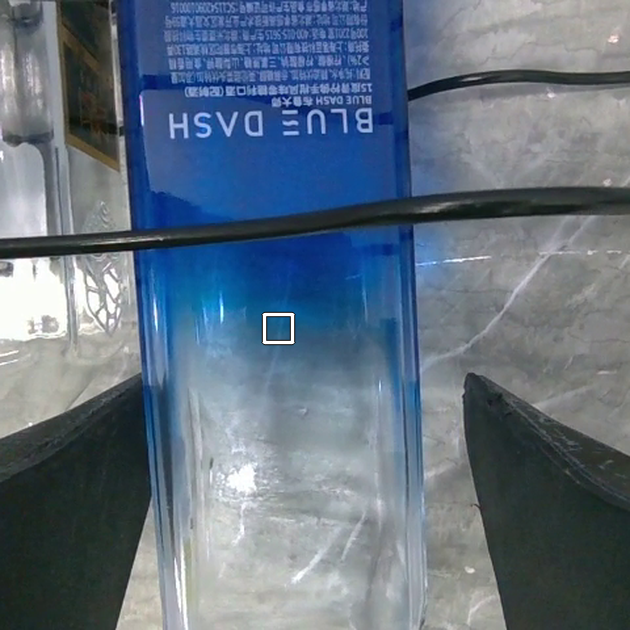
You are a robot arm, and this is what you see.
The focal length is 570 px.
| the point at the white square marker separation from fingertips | 3.5 centimeters. |
